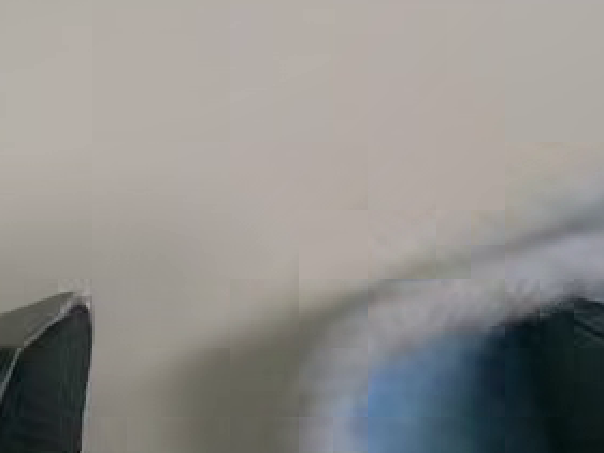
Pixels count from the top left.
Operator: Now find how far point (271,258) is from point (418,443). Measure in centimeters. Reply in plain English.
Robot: From point (418,443) to point (271,258) it is 3.4 centimeters.
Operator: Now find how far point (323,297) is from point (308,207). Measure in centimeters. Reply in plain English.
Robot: From point (308,207) to point (323,297) it is 1.7 centimeters.
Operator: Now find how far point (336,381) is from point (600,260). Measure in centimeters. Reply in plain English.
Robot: From point (600,260) to point (336,381) it is 3.6 centimeters.
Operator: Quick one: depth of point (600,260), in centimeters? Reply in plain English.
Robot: From the lens, point (600,260) is about 10.9 centimeters away.
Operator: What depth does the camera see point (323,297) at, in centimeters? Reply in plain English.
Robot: The camera is separated from point (323,297) by 11.3 centimeters.
